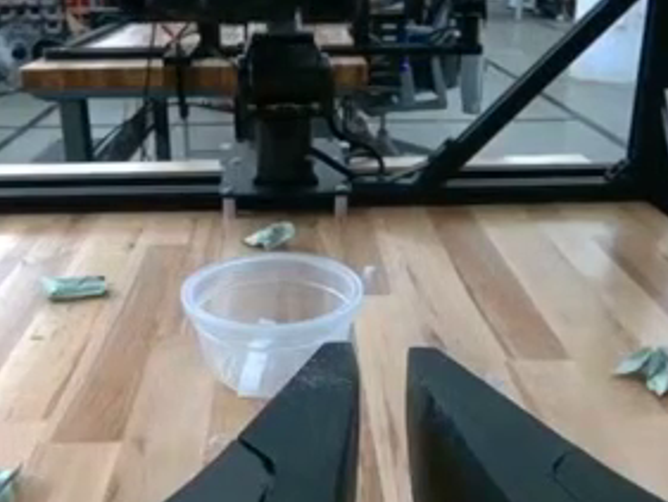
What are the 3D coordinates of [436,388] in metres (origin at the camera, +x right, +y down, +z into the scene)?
(0.012, 0.016, 0.091)

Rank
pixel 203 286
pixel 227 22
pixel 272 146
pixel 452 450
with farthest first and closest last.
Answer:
pixel 272 146
pixel 227 22
pixel 203 286
pixel 452 450

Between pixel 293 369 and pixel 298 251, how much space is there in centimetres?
24.0

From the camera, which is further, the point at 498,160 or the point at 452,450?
the point at 498,160

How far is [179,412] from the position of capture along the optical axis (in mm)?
432

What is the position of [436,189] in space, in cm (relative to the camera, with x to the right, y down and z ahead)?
(10.0, -6.1, 76.5)

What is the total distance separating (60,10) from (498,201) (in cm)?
387.1

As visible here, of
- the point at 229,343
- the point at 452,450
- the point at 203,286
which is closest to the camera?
the point at 452,450

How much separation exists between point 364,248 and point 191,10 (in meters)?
0.25

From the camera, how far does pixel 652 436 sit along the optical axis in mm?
413

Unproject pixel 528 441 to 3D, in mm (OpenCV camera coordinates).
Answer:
(19, 19, 76)

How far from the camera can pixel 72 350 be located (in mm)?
499

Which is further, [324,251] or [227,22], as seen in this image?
[324,251]

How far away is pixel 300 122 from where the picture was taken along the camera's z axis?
0.74 meters

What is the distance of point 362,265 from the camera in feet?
2.07

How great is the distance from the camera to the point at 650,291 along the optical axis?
58.0 centimetres

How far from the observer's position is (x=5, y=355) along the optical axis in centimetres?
49.2

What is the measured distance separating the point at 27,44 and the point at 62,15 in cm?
27.4

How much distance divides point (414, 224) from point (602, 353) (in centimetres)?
25.7

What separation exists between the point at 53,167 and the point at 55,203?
0.272 ft

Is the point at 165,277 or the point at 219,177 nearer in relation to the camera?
the point at 165,277

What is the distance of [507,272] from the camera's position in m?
0.61

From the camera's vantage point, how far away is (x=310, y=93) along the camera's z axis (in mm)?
716
